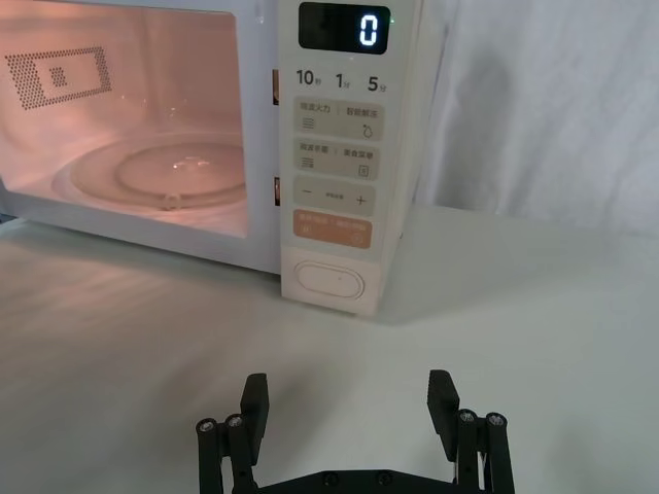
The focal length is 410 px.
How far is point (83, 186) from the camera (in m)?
0.43
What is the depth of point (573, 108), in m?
0.52
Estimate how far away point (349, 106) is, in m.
0.25
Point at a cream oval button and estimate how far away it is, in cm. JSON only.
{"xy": [326, 278], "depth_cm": 32.0}
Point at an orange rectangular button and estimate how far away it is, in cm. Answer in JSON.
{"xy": [334, 228], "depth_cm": 29.5}
